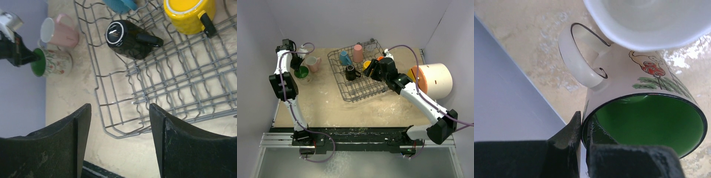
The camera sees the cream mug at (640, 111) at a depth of 18 cm.
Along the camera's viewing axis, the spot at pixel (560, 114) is 29 cm out.
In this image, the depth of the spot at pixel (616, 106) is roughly 19 cm.
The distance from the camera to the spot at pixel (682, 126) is 13 cm.
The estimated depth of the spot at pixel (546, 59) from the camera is 23 cm.
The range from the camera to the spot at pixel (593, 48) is 17 cm.
